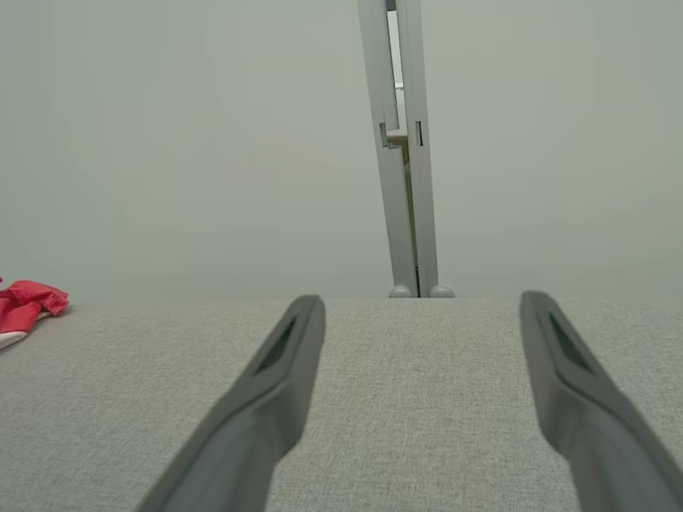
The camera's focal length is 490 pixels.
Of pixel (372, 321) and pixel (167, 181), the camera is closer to pixel (372, 321).
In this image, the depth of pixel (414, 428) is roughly 31 centimeters.
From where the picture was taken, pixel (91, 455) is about 34 centimeters away.
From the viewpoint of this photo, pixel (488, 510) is 24 centimeters away.
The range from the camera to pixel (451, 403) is 32 centimeters.
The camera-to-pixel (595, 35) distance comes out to 59 centimeters.
